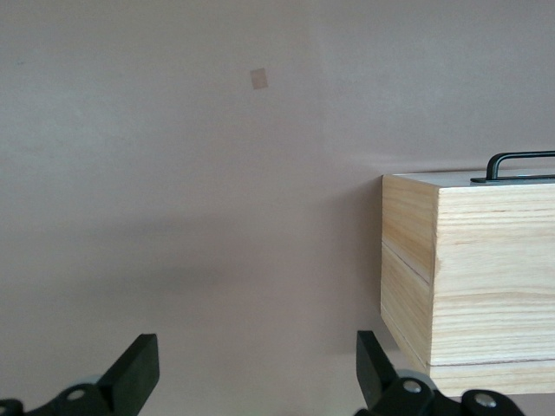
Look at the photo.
[request] how far ahead of the gripper tips is the box located at x=485, y=286 along its axis
[reply] 8.2 inches.
[request] Where is the box located at x=485, y=286 left-right relative to the gripper fingers, and how far?
[reply] Right by 9.5 inches.
